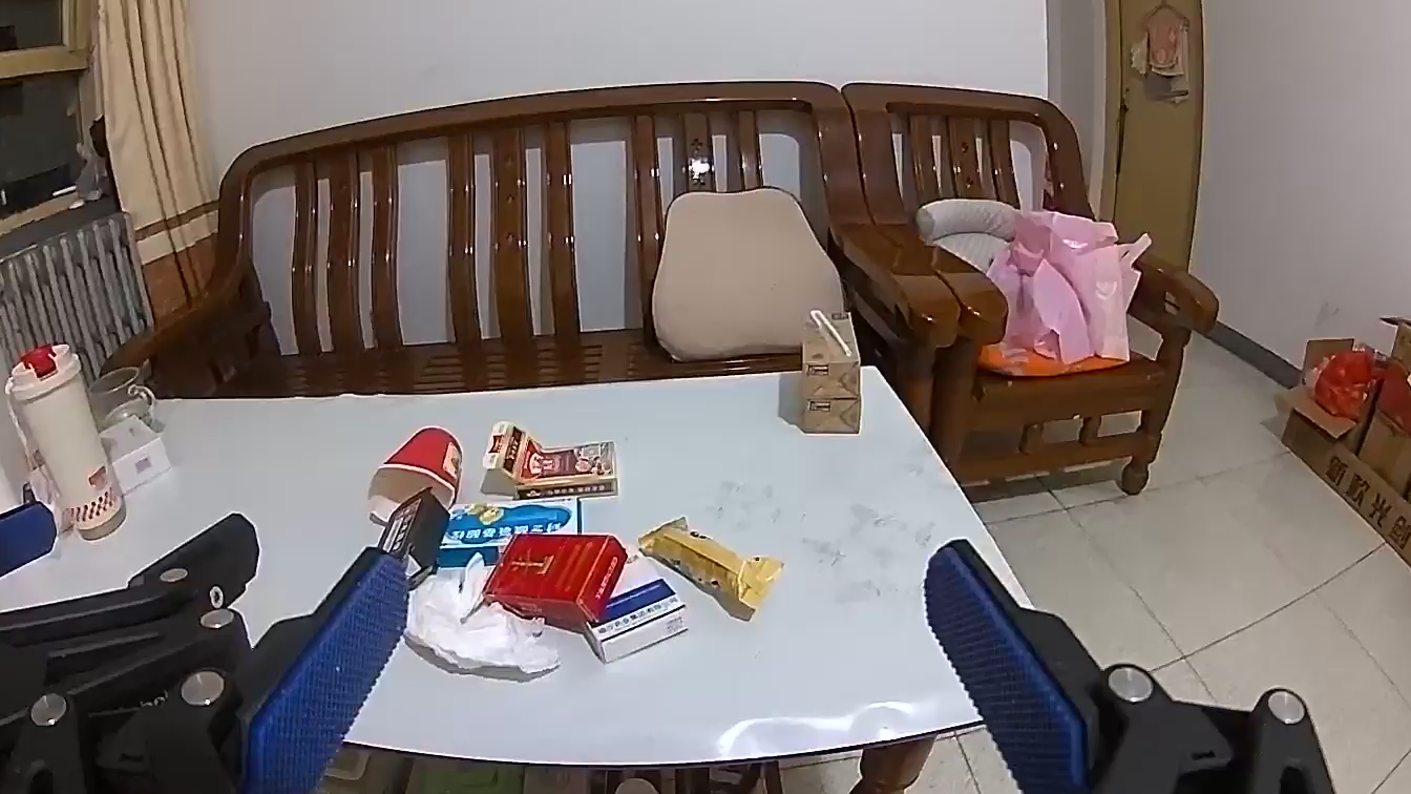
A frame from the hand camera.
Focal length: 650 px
Which one is less deep in the scene, the cardboard box at 826,349 or the white tissue at 470,633? Answer in a sentence. It's the white tissue.
Do you know how wide the beige cushion at 744,268 is, in millimeters? Tell me briefly. Roughly 390 millimetres.
